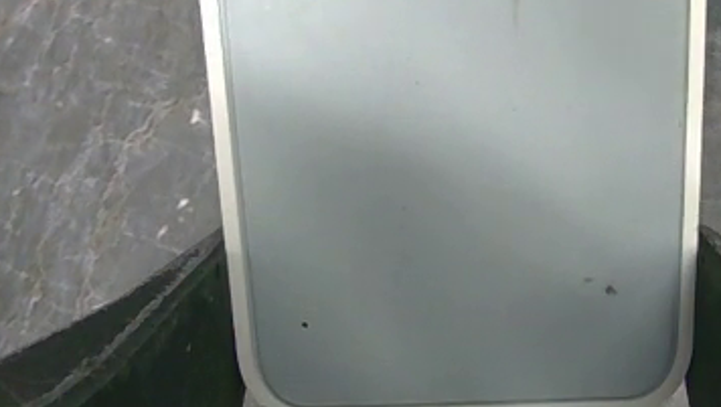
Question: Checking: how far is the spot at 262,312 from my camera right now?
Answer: Maybe 5.3 in.

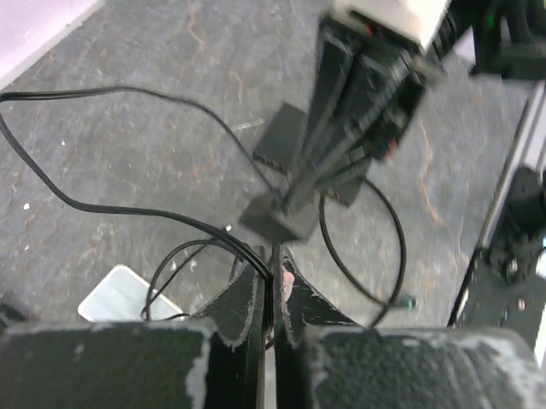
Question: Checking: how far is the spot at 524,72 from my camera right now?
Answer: Maybe 10.0 in.

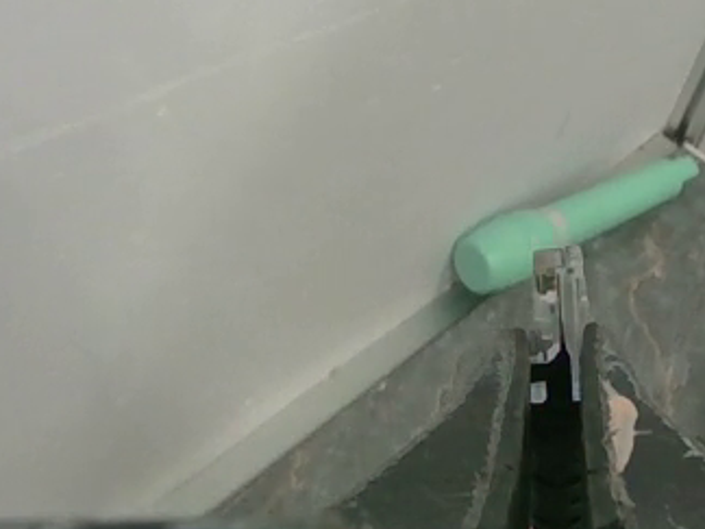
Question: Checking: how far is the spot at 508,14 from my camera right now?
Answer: Maybe 17.6 in.

